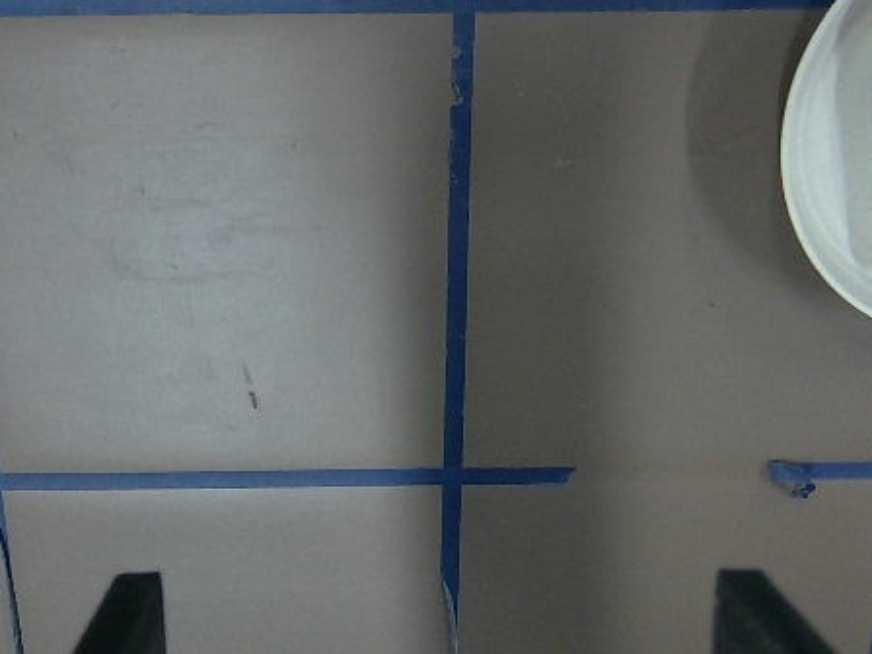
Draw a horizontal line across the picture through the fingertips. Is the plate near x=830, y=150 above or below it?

above

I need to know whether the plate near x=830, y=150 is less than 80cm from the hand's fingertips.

yes

